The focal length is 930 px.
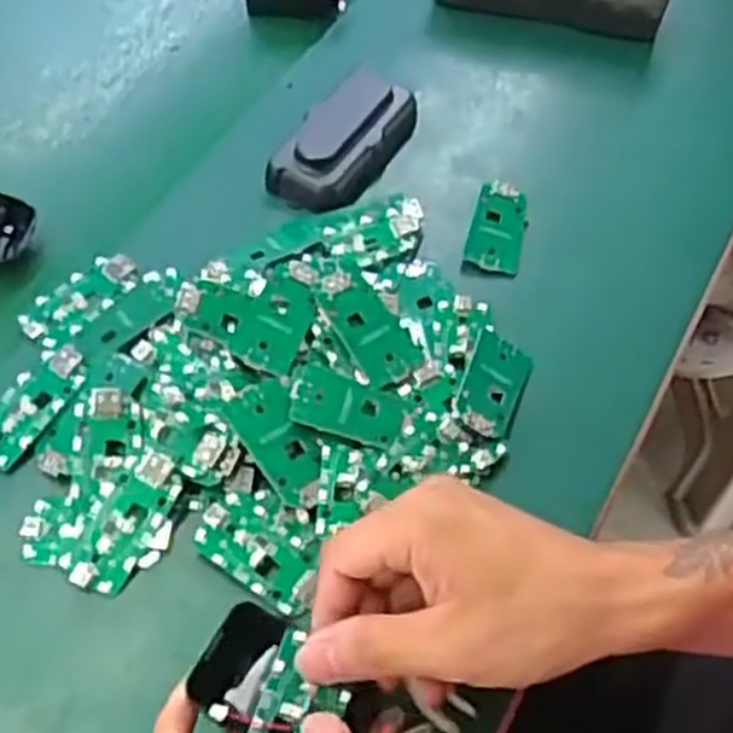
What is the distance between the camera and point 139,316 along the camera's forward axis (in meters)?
0.48

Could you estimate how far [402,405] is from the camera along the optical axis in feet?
1.50

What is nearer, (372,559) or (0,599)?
(372,559)

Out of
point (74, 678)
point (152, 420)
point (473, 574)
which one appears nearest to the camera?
point (473, 574)

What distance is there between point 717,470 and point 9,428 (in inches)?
38.29

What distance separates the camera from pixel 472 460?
44.9 cm

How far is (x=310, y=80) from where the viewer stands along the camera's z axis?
23.54 inches

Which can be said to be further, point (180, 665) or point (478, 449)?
point (478, 449)

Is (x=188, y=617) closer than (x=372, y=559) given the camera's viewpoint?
No

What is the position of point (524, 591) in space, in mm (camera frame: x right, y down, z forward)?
(57, 80, 329)

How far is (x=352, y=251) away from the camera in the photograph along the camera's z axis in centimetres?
51.5

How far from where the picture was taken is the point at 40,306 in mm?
498

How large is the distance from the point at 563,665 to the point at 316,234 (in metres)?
0.28

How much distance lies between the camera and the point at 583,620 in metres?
0.33

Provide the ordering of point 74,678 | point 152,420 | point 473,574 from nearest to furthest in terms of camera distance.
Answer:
1. point 473,574
2. point 74,678
3. point 152,420

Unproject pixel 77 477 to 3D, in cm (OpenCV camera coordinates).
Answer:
(-13.1, 5.1, 43.6)

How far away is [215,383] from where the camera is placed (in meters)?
0.45

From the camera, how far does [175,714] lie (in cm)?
34.0

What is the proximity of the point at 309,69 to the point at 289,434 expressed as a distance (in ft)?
0.92

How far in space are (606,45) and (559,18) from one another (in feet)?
0.12

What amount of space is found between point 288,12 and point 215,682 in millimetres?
459

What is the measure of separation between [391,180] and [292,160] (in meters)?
0.06

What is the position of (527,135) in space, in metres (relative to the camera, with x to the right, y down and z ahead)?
(0.108, -0.153, 0.616)
